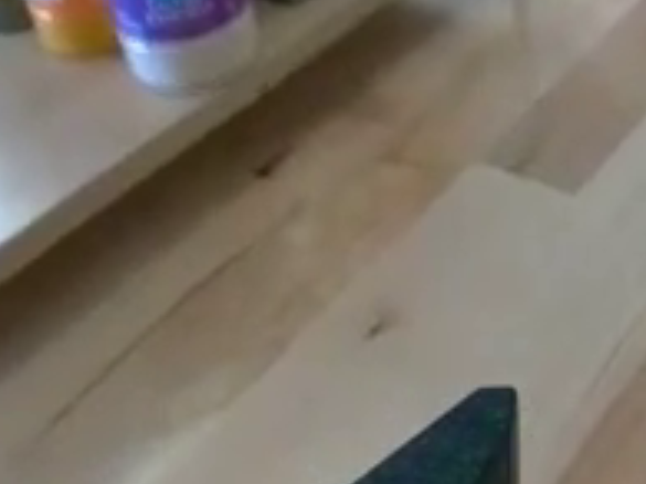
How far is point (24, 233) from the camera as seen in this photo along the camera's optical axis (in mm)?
352

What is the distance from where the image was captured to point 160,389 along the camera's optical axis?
350 mm

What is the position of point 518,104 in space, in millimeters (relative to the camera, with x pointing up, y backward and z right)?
(56, -429, 79)

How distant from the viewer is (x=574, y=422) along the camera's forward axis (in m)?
0.306

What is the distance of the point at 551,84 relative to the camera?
43.5cm

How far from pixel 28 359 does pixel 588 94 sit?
229mm

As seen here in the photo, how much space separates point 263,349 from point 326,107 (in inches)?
5.26

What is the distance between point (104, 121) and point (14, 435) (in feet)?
0.359

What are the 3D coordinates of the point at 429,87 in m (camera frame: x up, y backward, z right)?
(0.064, -0.449, 0.045)

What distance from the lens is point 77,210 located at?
364mm

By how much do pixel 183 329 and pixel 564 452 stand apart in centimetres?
13.5

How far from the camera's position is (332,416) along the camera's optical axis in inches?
12.89

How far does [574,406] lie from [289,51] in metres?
0.176

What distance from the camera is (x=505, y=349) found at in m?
0.332

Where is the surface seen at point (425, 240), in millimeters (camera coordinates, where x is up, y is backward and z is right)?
(1, -379, 37)

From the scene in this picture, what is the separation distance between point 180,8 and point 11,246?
0.094 metres

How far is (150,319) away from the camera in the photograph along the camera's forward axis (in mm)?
375

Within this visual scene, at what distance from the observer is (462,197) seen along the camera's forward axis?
1.288 ft
